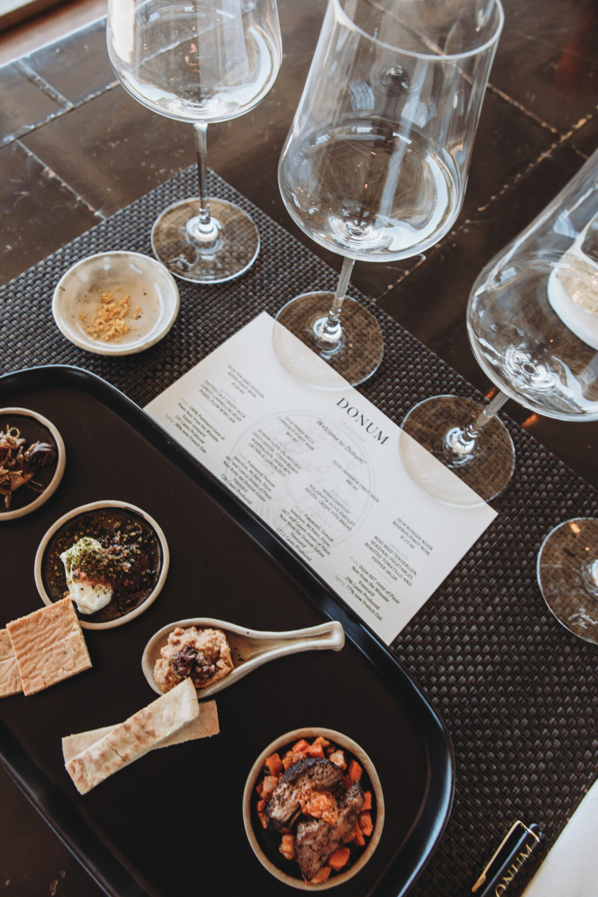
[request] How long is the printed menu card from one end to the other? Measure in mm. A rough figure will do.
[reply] 247
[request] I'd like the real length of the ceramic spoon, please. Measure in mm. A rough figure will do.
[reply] 125
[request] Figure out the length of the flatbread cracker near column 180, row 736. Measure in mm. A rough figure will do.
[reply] 92
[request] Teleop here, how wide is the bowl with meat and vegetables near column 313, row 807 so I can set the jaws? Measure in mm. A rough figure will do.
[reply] 89
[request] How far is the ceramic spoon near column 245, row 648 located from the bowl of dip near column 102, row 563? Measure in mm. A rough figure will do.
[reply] 103
